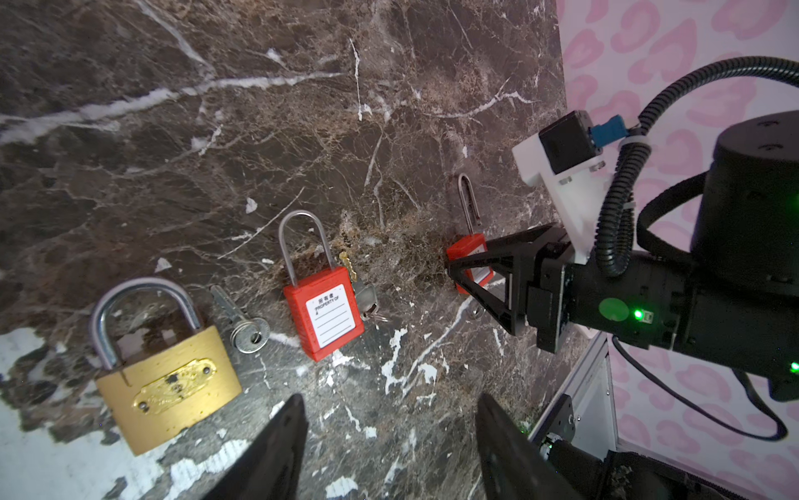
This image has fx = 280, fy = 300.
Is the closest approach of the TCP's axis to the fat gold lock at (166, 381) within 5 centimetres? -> No
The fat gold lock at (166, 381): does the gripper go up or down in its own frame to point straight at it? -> Down
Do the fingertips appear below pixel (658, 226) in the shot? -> Yes
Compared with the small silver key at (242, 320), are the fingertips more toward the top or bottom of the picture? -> Bottom
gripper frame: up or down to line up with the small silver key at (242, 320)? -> Down
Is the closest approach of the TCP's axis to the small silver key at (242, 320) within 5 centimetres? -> No
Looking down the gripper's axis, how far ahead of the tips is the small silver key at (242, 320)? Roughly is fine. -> Around 7 centimetres
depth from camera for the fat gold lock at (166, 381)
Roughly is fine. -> Around 13 centimetres
